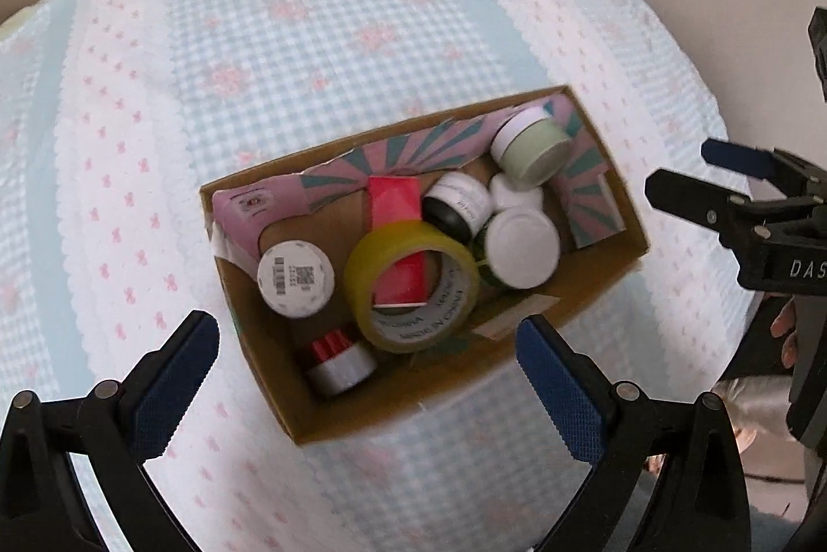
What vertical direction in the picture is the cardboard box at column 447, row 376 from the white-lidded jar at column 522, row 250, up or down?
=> down
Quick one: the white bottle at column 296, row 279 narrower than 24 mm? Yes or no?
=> No.
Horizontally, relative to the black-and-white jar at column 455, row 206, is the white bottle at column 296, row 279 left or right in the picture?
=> left
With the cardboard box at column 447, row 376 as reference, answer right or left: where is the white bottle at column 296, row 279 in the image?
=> left
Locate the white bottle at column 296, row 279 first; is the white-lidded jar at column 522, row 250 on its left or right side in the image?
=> right
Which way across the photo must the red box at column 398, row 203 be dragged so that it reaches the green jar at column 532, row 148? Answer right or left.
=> right
